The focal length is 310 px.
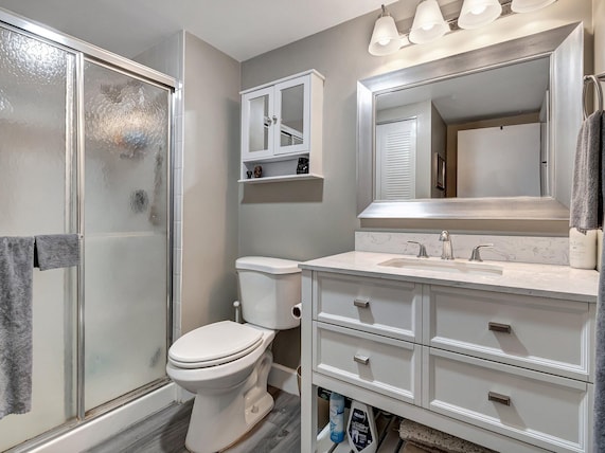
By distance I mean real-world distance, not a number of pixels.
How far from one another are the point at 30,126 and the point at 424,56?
180 cm

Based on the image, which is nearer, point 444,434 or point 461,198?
point 444,434

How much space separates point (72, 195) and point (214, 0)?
1.18 m

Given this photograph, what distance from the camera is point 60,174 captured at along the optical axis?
137 cm

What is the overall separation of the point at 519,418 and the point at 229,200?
71.0 inches

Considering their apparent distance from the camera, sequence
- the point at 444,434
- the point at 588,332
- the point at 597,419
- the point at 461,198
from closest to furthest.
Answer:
the point at 597,419
the point at 588,332
the point at 444,434
the point at 461,198

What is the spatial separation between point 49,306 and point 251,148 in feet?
4.31

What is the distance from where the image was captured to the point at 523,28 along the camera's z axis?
1292 millimetres

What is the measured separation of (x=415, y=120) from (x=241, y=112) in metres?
1.13

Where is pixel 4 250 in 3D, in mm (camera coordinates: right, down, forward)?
(-1091, 87, 1103)

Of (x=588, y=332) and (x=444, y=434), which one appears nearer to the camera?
(x=588, y=332)

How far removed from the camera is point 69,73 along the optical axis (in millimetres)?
1369

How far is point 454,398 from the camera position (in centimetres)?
97

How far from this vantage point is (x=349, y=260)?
4.29ft

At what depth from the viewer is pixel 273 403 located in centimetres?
178

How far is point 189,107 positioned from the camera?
1815mm

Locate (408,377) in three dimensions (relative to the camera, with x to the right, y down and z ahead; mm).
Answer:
(356, 508, 1040)

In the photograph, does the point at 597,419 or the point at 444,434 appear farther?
the point at 444,434

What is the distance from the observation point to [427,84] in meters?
1.48

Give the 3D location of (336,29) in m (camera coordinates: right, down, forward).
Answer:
(0.19, -1.13, 1.75)

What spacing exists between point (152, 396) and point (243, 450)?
2.05ft

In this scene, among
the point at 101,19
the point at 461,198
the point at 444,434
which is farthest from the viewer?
the point at 101,19

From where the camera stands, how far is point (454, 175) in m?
1.43
